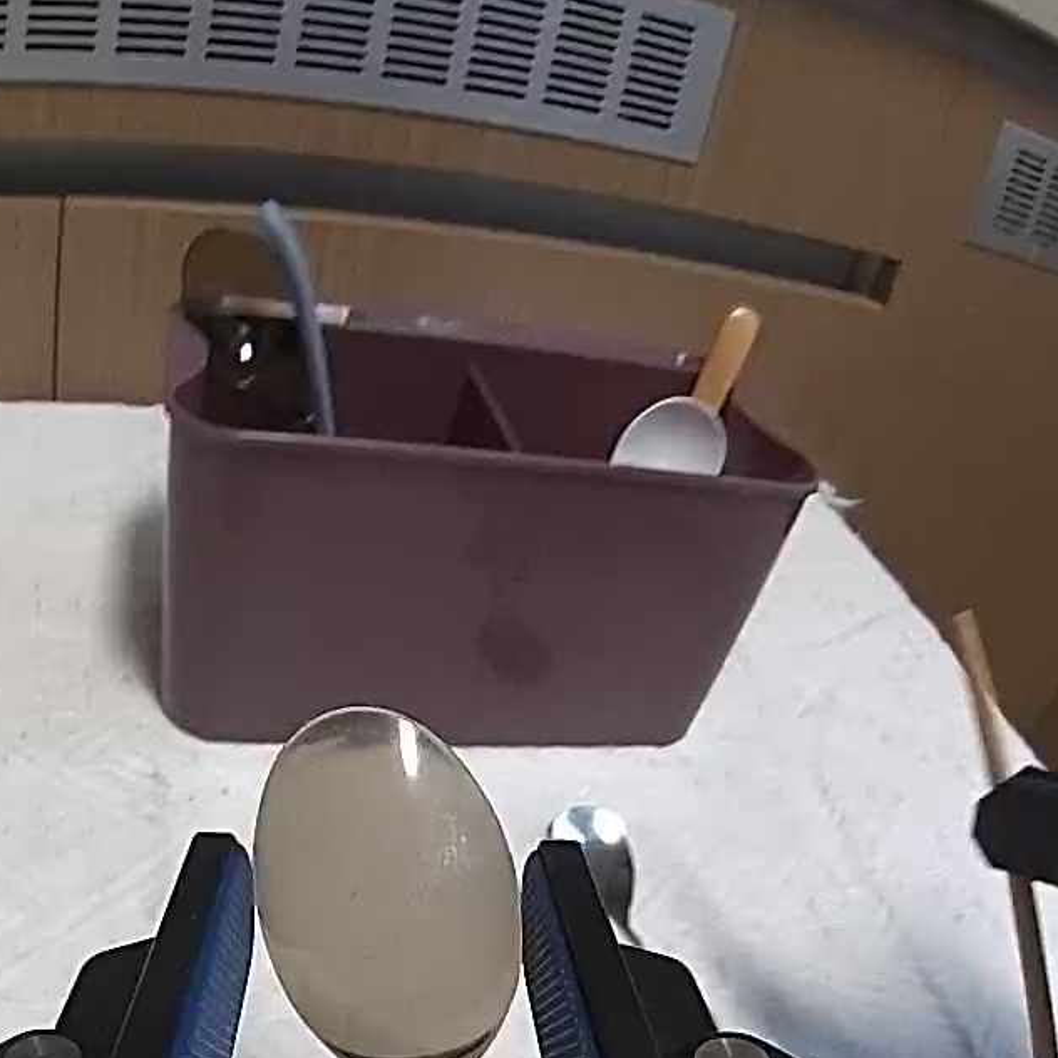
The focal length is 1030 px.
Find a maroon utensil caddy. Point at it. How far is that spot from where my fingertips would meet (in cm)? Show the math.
Where the fingertips would meet: at (377, 860), depth ≈ 13.1 cm
Maroon utensil caddy: at (446, 558), depth ≈ 27.5 cm
Forward = object depth - fingertip depth = 27.5 - 13.1 = 14.4 cm
Right of the fingertips ≈ 1.8 cm
Down from the fingertips ≈ -4.4 cm
Total distance = sqrt(forward^2 + right^2 + down^2) = sqrt(14.4^2 + 1.8^2 + (-4.4)^2) = 15.2 cm
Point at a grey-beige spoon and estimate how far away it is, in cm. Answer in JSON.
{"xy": [390, 928], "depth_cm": 12.3}
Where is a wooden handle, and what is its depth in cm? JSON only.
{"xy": [734, 338], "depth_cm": 33.0}
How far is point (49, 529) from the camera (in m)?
0.374
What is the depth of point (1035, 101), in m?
0.459
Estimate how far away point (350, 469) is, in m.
0.252
